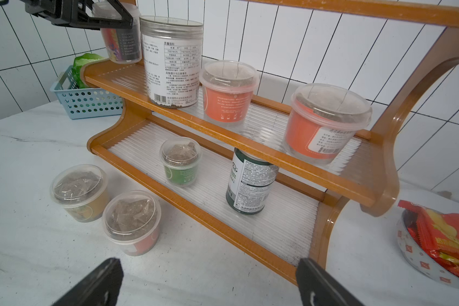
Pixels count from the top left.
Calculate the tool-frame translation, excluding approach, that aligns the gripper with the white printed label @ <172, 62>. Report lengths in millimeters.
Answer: 53 left and 92 up
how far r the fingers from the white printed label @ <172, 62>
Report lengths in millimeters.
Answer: 234
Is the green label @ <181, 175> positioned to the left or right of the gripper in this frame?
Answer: left
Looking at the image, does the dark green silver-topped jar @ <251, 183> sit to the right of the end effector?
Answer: Yes
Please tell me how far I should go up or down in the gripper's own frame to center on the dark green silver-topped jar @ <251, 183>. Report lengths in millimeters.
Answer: 62 down
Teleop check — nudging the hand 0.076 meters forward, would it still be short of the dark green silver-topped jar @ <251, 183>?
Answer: Yes
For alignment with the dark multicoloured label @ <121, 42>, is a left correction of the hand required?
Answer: Yes
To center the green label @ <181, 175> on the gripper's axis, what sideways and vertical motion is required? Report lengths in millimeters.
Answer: 57 left and 81 down
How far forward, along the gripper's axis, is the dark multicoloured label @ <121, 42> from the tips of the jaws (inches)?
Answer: 11.3
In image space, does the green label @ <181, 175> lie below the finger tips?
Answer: No
